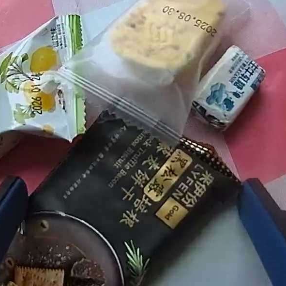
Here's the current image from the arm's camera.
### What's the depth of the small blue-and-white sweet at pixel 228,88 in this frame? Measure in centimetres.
11.7

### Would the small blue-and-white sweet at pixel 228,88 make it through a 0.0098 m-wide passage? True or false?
False

